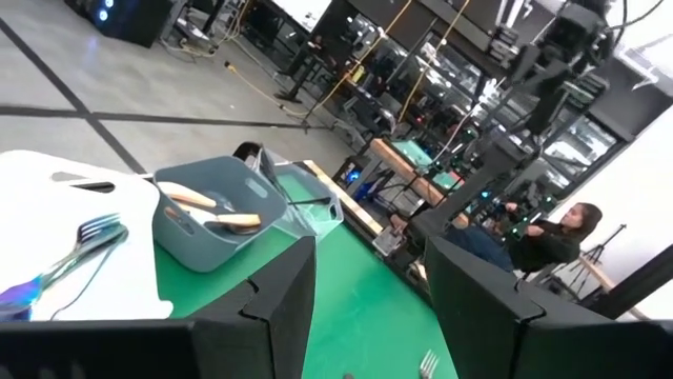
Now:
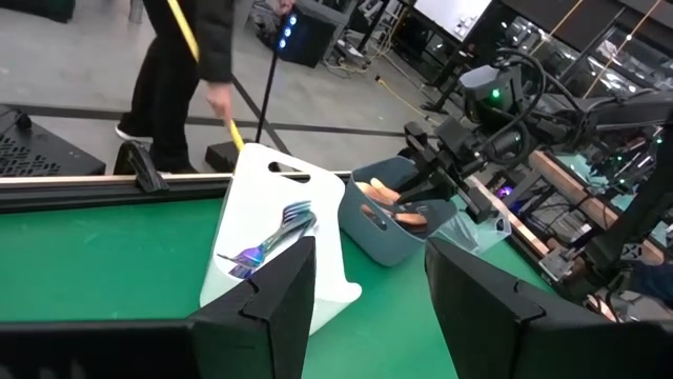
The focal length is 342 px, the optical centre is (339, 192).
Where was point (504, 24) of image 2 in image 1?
[349, 19]
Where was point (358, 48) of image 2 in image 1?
[202, 30]
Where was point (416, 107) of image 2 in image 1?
[270, 96]
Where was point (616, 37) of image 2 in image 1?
[433, 41]
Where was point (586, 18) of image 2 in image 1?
[410, 22]
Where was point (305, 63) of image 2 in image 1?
[137, 42]
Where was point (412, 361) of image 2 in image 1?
hidden
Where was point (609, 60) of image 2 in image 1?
[430, 59]
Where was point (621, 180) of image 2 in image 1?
[439, 161]
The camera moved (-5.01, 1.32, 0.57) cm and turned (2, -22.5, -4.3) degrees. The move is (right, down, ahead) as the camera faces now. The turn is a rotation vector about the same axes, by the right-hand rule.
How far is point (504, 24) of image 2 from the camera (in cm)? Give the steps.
In image 1: (349, 19)
Lens distortion: small
Corrected for the turn = (349, 19) rotated by (-2, 22.5, 4.3) degrees = (505, 24)
Parallax in x = 505 − 504 = 1 px, too small to triangulate
Estimated depth ≈ 440.5 cm
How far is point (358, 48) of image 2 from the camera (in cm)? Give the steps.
In image 1: (202, 30)
Lens distortion: small
Corrected for the turn = (202, 30) rotated by (-2, 22.5, 4.3) degrees = (355, 50)
Parallax in x = 355 − 358 = -3 px, too small to triangulate
Estimated depth ≈ 463.0 cm
